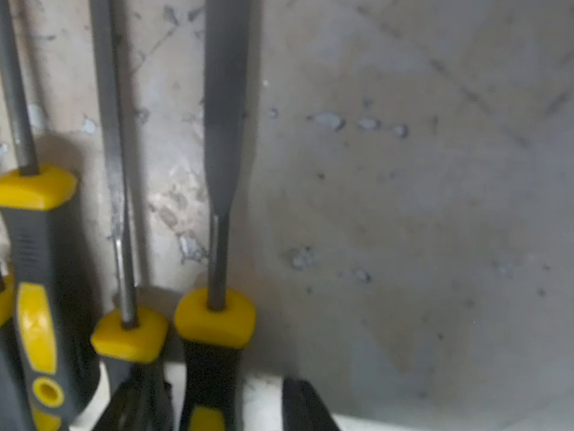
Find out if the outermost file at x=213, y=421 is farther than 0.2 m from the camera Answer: no
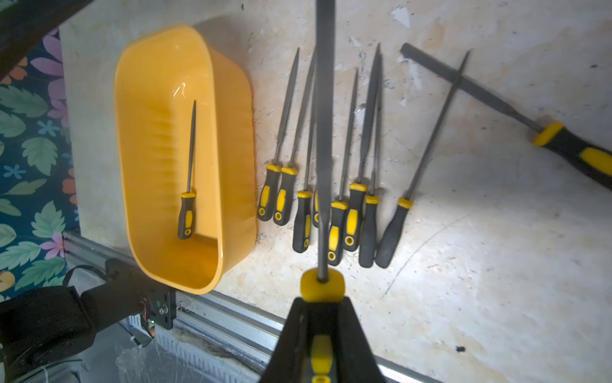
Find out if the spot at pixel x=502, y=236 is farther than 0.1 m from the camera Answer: yes
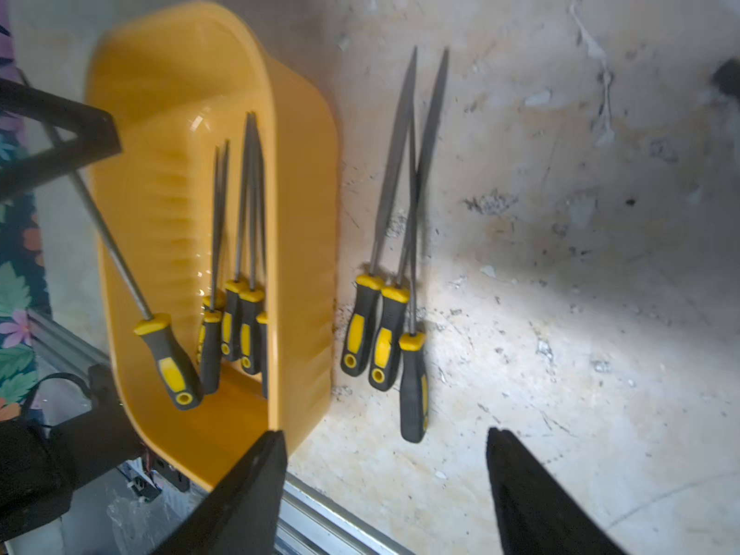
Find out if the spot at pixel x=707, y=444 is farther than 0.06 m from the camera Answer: yes
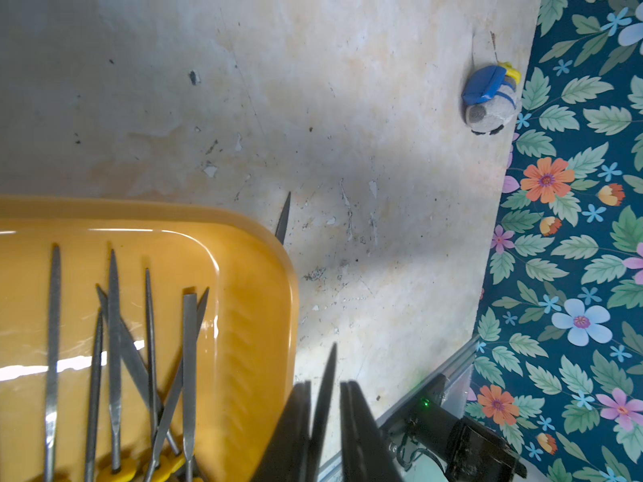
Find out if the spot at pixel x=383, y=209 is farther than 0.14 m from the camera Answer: yes
